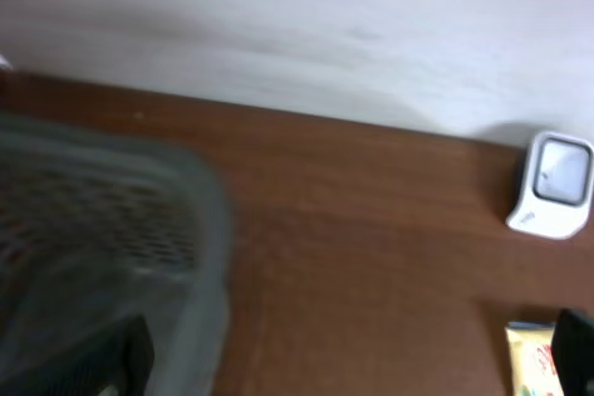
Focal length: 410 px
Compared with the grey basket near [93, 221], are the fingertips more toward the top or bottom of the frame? bottom
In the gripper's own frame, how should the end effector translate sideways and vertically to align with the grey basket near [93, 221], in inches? 10.0 inches to the left; 5.1 inches down
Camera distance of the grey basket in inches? 15.5 inches
